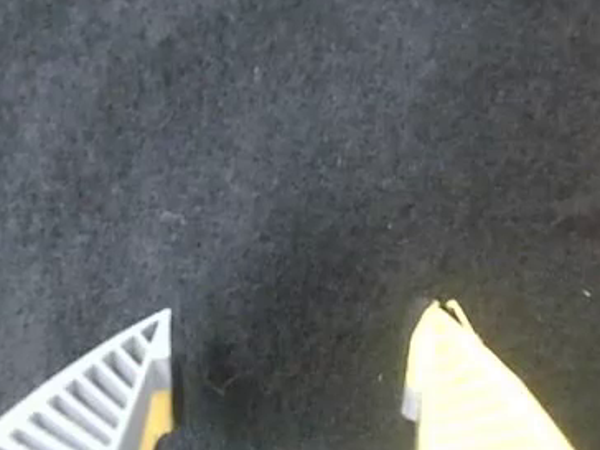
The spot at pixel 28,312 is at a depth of 129 millimetres.
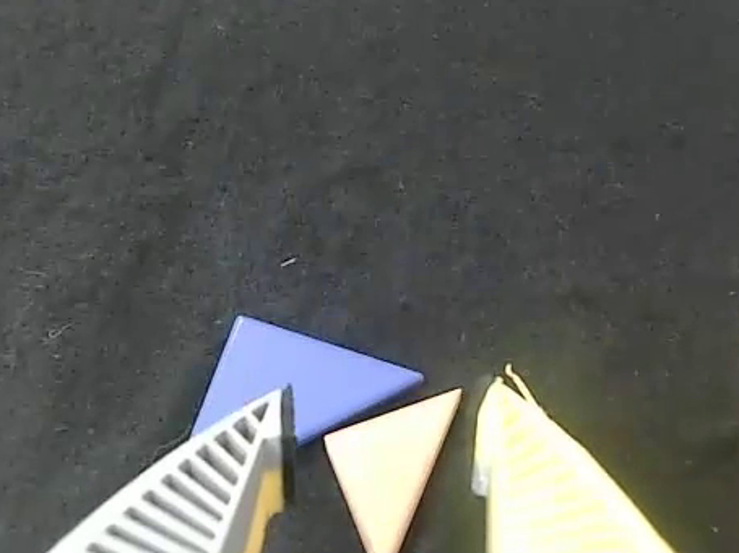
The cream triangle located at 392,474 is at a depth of 166 millimetres.
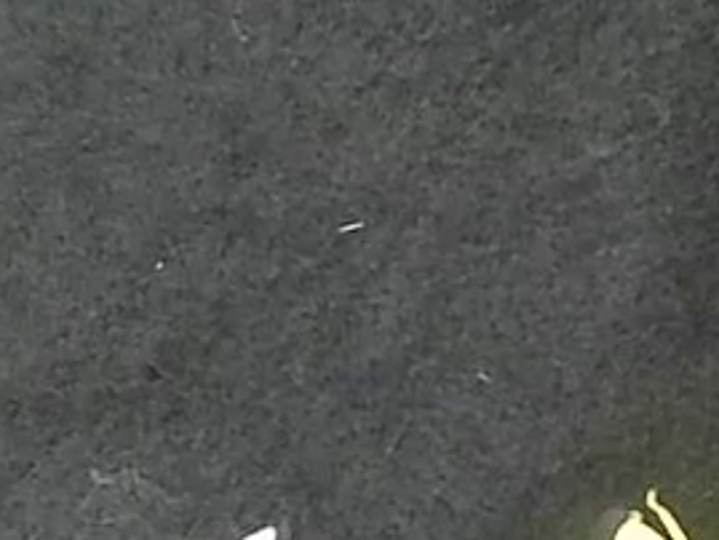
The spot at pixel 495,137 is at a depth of 162 millimetres.
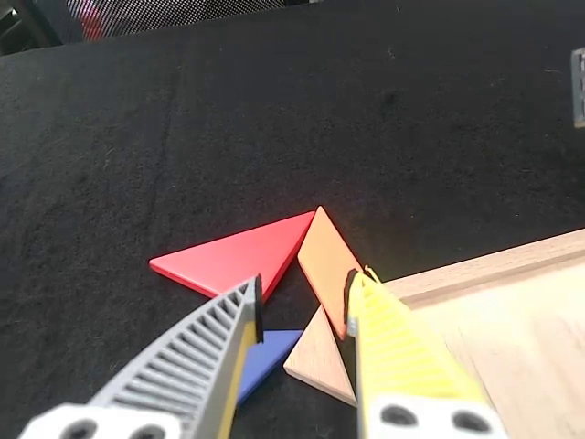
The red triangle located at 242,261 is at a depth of 209 millimetres.
